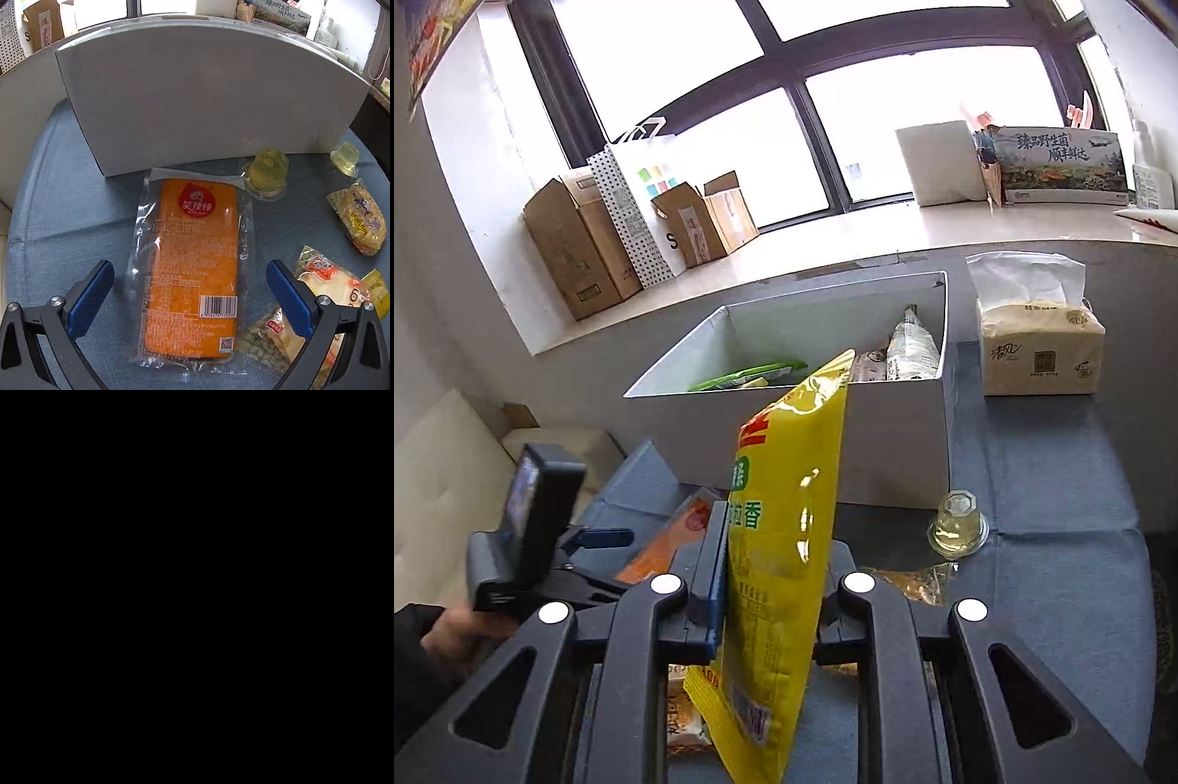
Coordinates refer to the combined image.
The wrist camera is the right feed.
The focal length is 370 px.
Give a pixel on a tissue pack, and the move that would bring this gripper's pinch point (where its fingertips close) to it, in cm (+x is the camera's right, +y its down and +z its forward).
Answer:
(1038, 349), offset (25.2, -8.9, 16.9)

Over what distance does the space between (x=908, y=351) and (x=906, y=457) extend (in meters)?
0.105

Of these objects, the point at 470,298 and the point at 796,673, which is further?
the point at 470,298

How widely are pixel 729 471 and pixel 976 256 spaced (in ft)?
1.095

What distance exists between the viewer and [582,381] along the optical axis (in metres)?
0.806

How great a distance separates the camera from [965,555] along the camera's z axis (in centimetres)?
22.2

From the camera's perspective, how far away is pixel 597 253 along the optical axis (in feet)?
2.607

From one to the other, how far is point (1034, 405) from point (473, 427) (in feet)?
4.962

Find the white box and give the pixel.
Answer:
(892,447)

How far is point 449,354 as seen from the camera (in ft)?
3.043

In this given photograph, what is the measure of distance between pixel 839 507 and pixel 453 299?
129.7cm

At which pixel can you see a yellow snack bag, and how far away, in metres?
[782,542], 0.071 metres

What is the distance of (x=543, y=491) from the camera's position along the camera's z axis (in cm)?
17.5

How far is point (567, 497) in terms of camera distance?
0.611 ft

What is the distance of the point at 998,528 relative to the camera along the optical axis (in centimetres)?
22.9

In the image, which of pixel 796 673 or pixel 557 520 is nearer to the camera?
pixel 796 673

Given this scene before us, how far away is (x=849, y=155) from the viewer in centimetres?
84.2

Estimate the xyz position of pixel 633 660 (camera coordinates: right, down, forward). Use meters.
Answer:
(-0.026, 0.047, 0.048)

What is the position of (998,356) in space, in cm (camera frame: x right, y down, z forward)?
(20.7, -3.7, 31.8)

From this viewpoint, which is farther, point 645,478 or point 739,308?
point 739,308
